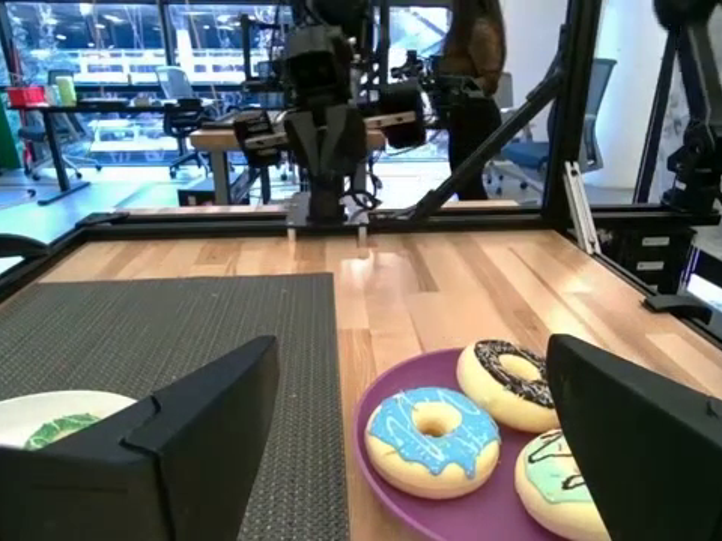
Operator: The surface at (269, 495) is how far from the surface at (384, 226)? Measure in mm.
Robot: Approximately 514 mm.
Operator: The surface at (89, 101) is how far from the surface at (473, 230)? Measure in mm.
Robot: Approximately 4101 mm.
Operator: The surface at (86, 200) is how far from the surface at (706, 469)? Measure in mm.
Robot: Approximately 4375 mm.
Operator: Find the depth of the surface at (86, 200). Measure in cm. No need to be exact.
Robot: I'd say 381 cm.
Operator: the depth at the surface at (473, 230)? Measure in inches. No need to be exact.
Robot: About 30 in.
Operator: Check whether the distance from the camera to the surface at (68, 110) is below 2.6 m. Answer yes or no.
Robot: no
